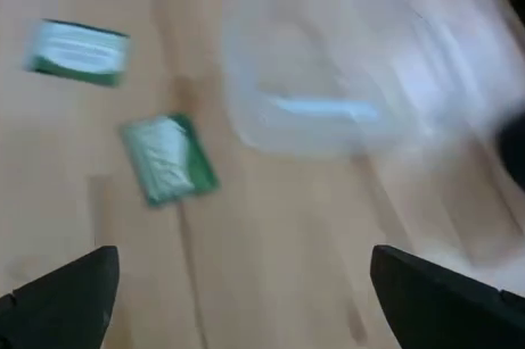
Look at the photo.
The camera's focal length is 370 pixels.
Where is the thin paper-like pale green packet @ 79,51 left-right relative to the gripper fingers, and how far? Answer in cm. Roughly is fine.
9 centimeters left

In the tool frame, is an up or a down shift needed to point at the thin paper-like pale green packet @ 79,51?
up

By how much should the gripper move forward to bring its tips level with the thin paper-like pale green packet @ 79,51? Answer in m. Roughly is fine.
0.14 meters

